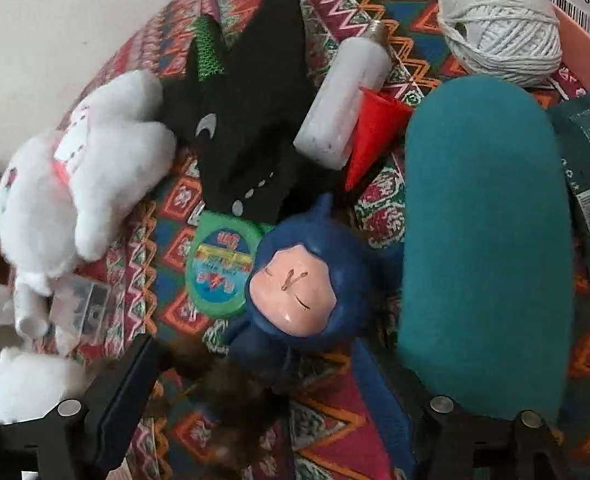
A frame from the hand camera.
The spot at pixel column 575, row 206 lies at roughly 5.1 inches from the camera.
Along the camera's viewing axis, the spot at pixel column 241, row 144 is 7.8 inches out.
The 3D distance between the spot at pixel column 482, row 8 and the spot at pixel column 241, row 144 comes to 5.6 inches.
